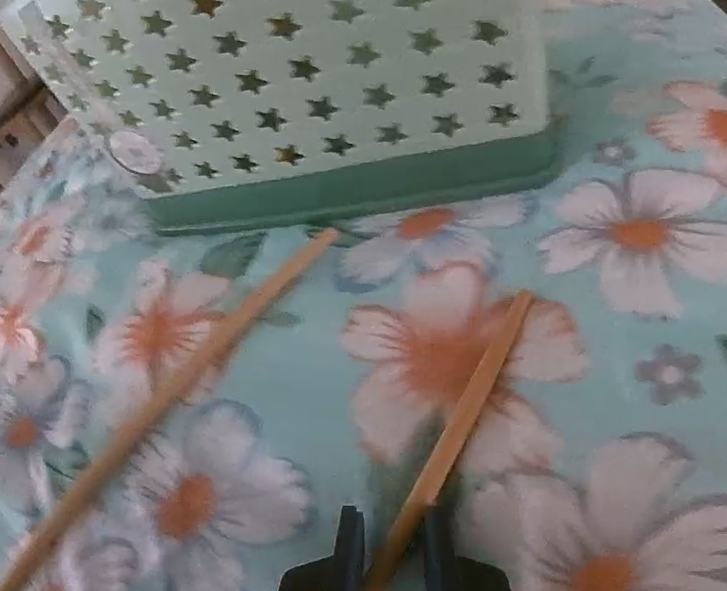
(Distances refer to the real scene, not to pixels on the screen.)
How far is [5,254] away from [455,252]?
0.281 meters

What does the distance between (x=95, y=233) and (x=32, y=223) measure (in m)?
0.093

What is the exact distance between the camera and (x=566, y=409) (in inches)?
4.79

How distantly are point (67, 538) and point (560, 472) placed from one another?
0.507 feet

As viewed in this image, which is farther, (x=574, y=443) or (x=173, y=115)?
(x=173, y=115)

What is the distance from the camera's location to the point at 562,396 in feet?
0.408

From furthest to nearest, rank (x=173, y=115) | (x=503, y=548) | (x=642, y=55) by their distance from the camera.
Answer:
(x=642, y=55) → (x=173, y=115) → (x=503, y=548)

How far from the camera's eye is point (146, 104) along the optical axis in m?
0.172

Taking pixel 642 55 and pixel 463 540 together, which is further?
pixel 642 55

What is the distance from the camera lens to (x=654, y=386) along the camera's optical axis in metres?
0.117

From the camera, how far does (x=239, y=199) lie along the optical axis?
20.5 centimetres

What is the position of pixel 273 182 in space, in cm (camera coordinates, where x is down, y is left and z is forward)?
(-4.4, 3.4, 19.6)

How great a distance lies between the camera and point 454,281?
0.159m

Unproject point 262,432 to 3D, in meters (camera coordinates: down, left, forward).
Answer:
(0.039, 0.029, 0.145)

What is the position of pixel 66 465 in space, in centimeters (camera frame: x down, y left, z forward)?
(5.5, 10.9, 16.0)

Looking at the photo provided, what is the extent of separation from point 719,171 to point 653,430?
103 mm

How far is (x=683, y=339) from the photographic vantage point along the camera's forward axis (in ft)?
0.401

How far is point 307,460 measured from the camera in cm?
13.5

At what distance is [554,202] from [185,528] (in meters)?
0.155

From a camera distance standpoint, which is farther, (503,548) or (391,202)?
(391,202)

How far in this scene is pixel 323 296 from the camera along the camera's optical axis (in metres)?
0.171

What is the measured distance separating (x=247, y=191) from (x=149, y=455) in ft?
0.345

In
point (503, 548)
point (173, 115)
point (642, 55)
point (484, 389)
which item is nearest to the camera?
point (503, 548)
